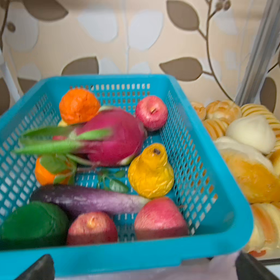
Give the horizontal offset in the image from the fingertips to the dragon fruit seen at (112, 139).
For the dragon fruit seen at (112, 139): 0.044 metres left.
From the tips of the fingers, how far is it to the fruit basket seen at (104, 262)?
The gap is 0.037 metres.
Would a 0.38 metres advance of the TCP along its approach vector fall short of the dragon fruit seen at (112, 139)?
No.
